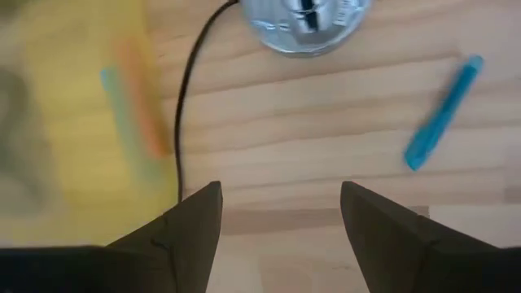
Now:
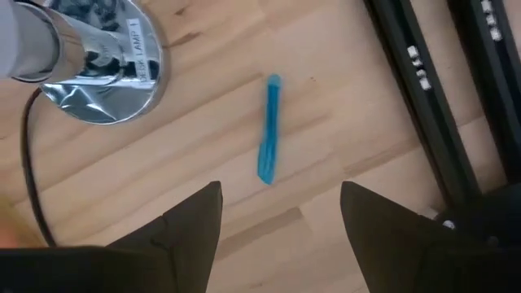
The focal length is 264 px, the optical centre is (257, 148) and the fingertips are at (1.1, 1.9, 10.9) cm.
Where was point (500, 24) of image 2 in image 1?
out of view
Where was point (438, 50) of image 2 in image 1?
out of view
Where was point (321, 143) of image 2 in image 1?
[494, 151]
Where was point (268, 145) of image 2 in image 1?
[433, 131]
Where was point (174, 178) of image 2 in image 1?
[314, 129]
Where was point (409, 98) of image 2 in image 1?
out of view
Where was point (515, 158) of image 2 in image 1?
out of view
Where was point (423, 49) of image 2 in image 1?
out of view
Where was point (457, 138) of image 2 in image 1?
out of view
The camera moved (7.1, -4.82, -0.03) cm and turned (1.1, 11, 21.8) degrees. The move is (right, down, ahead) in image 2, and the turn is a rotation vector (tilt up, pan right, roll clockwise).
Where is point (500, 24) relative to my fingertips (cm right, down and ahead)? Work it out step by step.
Same point in image 1: out of view, so can't triangulate
Depth ~ 18.4 cm
Right of the camera ~ 17.1 cm
Down from the camera ~ -8.7 cm
From the fingertips = (right, down, depth) - fingertips = (17.1, -8.7, 18.4) - (1.1, 1.9, 10.9) = (16.0, -10.6, 7.5) cm
Would the fingertips close on that exact spot? no
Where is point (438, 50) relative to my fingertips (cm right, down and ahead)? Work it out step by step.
Same point in image 1: out of view, so can't triangulate
Depth ~ 19.9 cm
Right of the camera ~ 13.8 cm
Down from the camera ~ -7.5 cm
From the fingertips = (right, down, depth) - fingertips = (13.8, -7.5, 19.9) - (1.1, 1.9, 10.9) = (12.7, -9.4, 9.0) cm
Would the fingertips close on that exact spot? no
